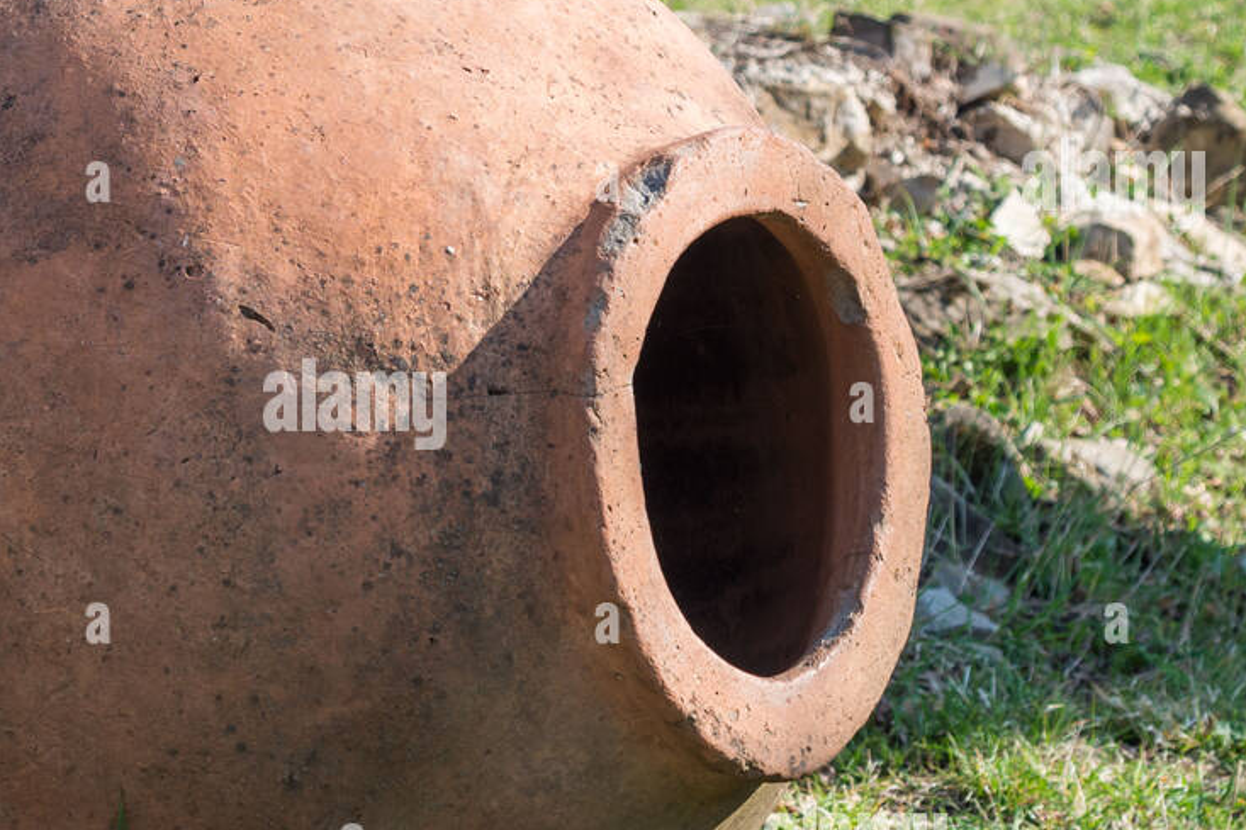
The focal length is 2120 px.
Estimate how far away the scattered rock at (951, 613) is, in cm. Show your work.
Edge pixels: (916, 620), (995, 622)
Real size ≈ 16.2 cm
Size in the image = √((995 - 916)² + (622 - 620)²) = 79 px
Distance = focal length · real size / size in the image = 2120 · 16.2 / 79 = 434.7 cm
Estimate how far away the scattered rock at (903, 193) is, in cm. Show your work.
Edge pixels: (871, 190), (940, 196)
Real size ≈ 17.0 cm
Size in the image = √((940 - 871)² + (196 - 190)²) = 69 px
Distance = focal length · real size / size in the image = 2120 · 17.0 / 69 = 522.3 cm
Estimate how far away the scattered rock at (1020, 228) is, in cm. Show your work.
Edge pixels: (996, 206), (1047, 248)
Real size ≈ 16.2 cm
Size in the image = √((1047 - 996)² + (248 - 206)²) = 66 px
Distance = focal length · real size / size in the image = 2120 · 16.2 / 66 = 520.4 cm
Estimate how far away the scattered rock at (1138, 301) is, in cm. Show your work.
Edge pixels: (1102, 306), (1172, 295)
Real size ≈ 17.5 cm
Size in the image = √((1172 - 1102)² + (306 - 295)²) = 71 px
Distance = focal length · real size / size in the image = 2120 · 17.5 / 71 = 522.5 cm
